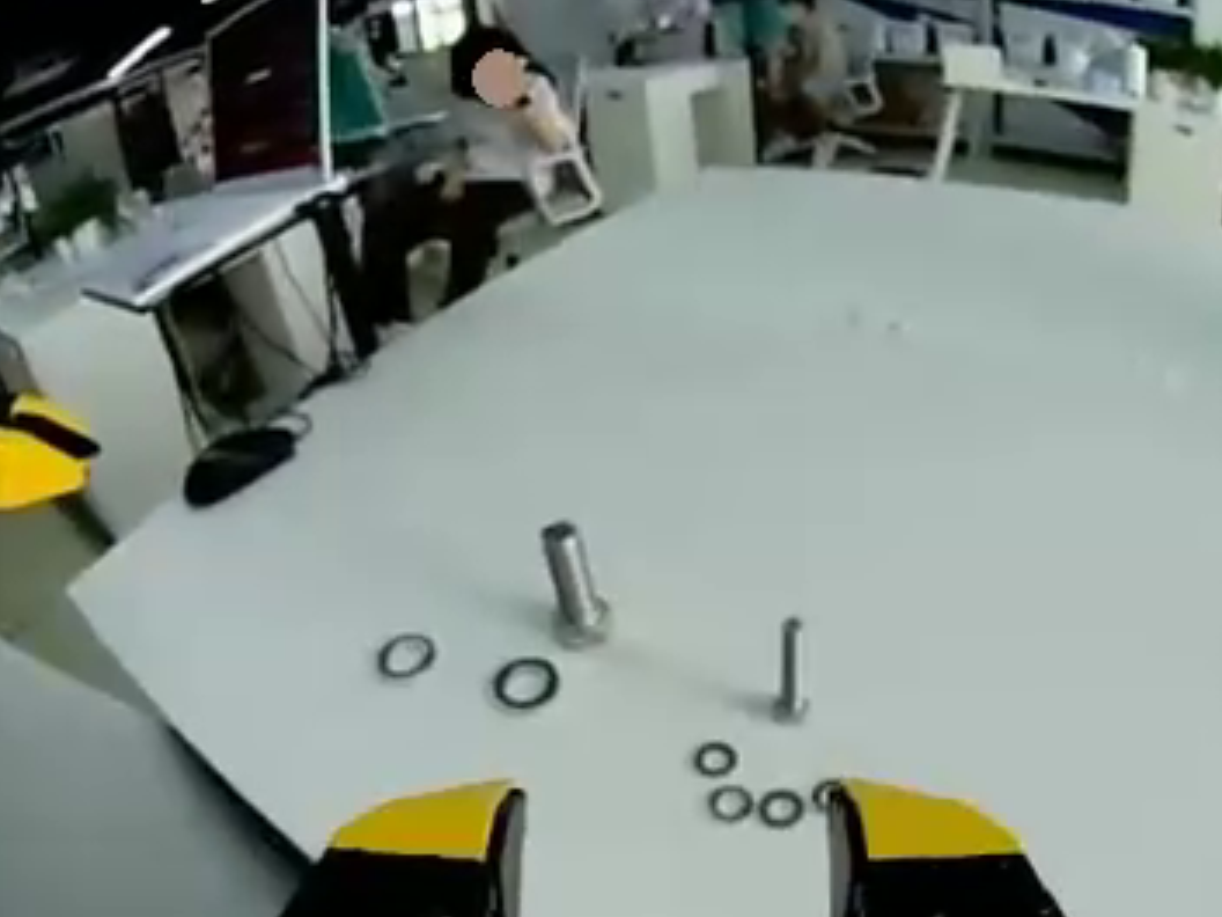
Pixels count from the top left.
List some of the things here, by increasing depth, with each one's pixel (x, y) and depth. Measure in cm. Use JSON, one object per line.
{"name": "large metal bolt", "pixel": [581, 613], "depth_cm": 36.1}
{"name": "metal washer ring", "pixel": [407, 654], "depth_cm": 37.7}
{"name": "black computer mouse", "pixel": [230, 463], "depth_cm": 54.8}

